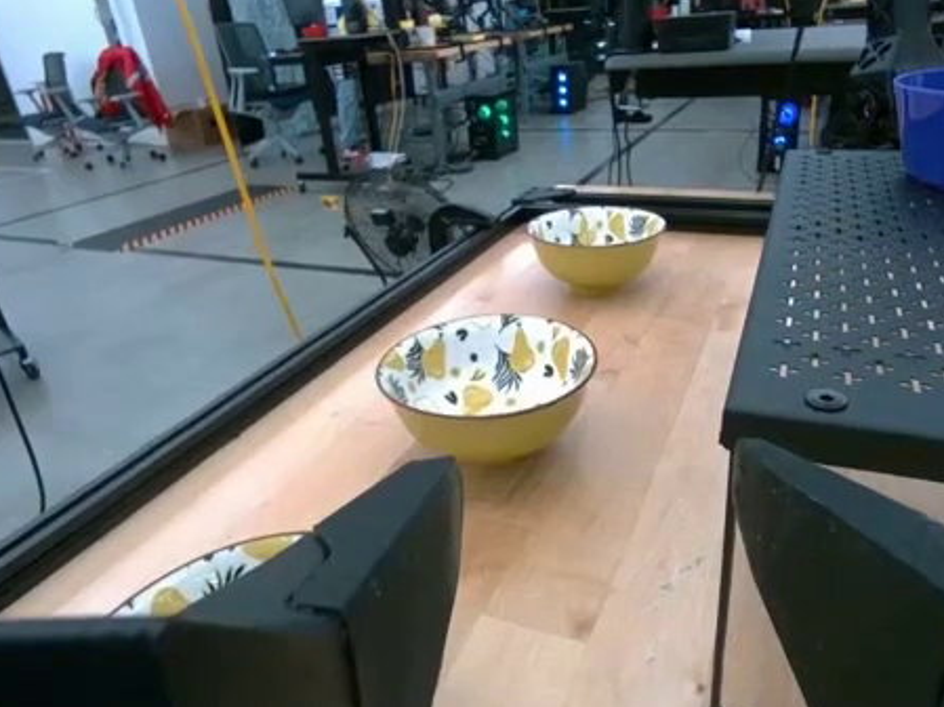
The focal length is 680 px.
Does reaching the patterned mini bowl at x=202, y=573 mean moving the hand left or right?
Left
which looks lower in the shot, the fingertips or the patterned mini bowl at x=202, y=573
The patterned mini bowl at x=202, y=573
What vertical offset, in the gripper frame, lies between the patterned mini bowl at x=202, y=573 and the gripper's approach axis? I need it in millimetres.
Down by 135 millimeters
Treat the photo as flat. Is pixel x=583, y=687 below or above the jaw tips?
Below
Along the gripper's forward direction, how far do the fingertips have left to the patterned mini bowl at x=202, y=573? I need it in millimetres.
Approximately 141 millimeters
